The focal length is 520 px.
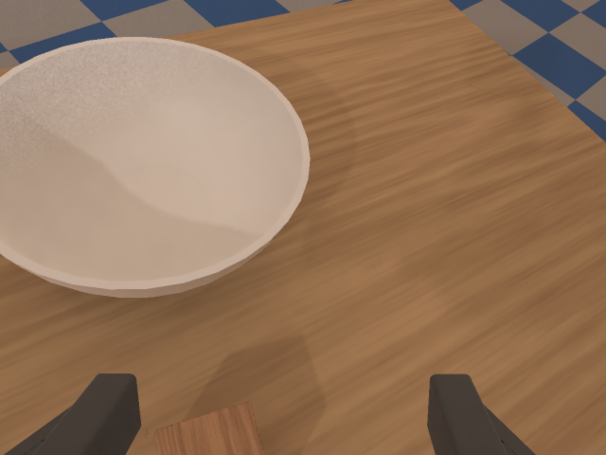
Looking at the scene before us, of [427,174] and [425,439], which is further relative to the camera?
[427,174]

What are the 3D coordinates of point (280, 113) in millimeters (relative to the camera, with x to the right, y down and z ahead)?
(-10, -51, 233)

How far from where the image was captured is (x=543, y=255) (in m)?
0.263

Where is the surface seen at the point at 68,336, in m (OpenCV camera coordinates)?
(-0.089, 0.041, 0.205)

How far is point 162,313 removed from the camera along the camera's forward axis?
0.216 metres

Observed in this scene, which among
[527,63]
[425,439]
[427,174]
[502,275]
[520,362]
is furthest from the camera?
[527,63]

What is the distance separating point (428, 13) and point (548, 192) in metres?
0.169

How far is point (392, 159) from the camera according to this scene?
0.286 metres

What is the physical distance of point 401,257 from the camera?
25.0 cm

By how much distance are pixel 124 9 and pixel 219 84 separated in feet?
0.414

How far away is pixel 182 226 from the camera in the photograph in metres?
0.237

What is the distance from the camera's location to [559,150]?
31.3 cm

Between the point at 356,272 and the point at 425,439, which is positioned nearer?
the point at 425,439

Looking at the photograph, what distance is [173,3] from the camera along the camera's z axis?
0.341m

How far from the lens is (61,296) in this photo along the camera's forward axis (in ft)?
0.703

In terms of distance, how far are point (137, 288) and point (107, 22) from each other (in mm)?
216

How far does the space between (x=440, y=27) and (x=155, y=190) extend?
0.794ft

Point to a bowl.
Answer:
(130, 165)
